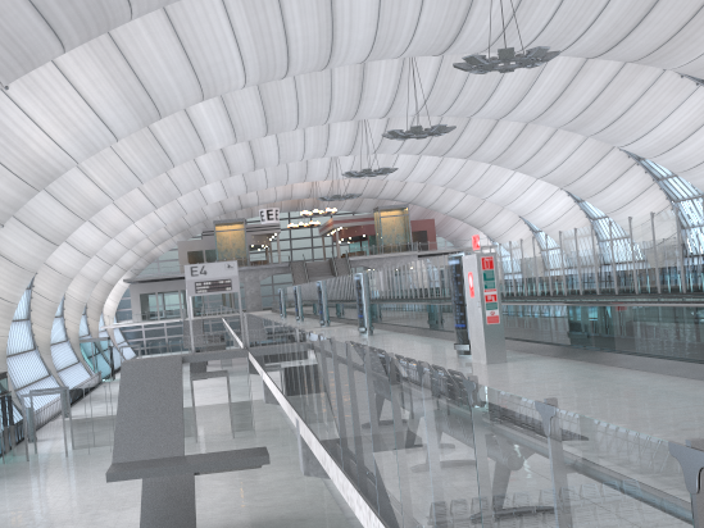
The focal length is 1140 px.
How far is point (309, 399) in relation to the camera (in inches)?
459

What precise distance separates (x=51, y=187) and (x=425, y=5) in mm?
25819

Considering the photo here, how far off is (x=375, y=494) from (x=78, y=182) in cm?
5851

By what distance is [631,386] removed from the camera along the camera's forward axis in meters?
13.2

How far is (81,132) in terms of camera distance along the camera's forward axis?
4674 cm

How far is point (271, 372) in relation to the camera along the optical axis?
1946cm

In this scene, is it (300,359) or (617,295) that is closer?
(300,359)

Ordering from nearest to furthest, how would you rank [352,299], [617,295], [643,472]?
1. [643,472]
2. [617,295]
3. [352,299]

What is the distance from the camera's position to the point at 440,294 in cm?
3557

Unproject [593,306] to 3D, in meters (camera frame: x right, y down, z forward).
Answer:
(3.59, 0.64, 16.96)

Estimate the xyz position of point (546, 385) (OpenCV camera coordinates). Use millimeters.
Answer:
(2448, 1523, 14282)

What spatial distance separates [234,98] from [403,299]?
25.7 m

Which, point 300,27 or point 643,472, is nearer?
point 643,472

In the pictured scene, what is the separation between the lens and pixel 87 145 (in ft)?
158

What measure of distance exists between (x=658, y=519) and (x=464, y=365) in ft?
53.6

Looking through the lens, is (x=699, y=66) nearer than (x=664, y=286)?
No

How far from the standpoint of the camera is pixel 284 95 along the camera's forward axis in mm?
63940

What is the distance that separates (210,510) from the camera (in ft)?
115

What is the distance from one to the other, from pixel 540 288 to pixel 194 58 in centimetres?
2509

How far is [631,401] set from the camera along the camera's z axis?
1175 centimetres

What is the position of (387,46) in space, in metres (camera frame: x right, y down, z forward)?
(1.58, -9.57, 50.16)

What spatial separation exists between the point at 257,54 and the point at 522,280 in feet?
79.5

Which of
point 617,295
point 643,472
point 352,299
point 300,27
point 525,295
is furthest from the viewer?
point 352,299
